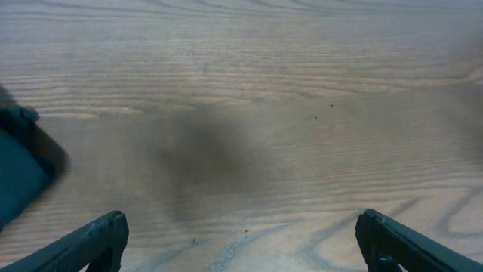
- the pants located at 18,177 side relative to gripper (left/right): left
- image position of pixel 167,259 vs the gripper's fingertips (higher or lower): lower
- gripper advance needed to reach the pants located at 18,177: 13.4 centimeters
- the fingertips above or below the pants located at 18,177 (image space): below
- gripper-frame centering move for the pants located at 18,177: left: 23.2 centimeters, down: 7.6 centimeters
